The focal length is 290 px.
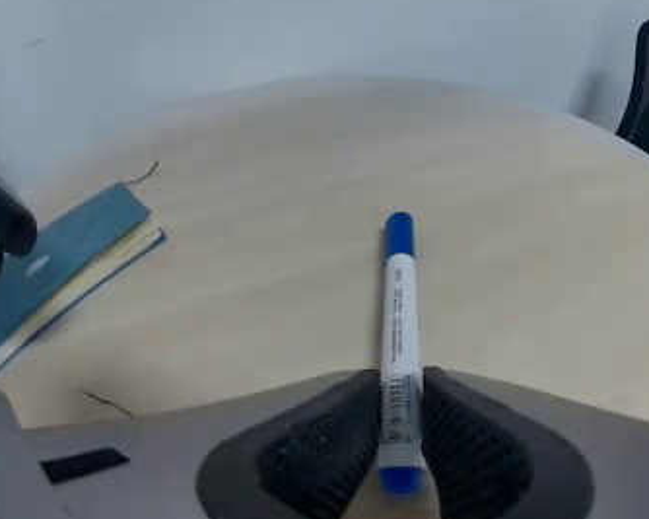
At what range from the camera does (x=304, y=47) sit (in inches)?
23.54

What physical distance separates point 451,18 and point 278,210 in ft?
2.524

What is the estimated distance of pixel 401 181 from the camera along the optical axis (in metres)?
0.244

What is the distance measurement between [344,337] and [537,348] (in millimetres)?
97

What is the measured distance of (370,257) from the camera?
0.184m

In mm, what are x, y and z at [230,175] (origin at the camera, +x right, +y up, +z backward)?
(-97, 81, -291)

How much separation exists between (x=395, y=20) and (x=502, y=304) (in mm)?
751

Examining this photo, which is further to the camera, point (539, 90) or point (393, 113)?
point (539, 90)

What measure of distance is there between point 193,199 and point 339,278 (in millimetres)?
174

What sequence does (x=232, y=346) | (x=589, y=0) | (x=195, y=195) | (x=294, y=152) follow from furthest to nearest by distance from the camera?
(x=589, y=0) > (x=294, y=152) > (x=195, y=195) > (x=232, y=346)

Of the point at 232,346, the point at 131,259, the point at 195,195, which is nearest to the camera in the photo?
the point at 232,346

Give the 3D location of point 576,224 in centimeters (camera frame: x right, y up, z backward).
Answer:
(19.1, 2.2, -17.2)

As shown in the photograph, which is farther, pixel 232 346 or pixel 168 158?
pixel 168 158

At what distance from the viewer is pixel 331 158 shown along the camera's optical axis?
0.956 feet

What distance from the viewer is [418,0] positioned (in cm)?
53.7

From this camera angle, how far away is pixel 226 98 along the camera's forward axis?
0.564m

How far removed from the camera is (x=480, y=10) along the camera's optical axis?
0.554 meters

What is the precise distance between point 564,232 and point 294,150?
0.911 feet

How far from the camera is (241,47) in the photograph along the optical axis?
57.8cm

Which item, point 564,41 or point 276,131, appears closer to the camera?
point 276,131

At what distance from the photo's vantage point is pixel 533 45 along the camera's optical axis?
24.54 inches

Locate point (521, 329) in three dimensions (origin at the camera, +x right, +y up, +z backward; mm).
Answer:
(99, -40, -129)

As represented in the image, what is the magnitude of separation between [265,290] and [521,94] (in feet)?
3.457
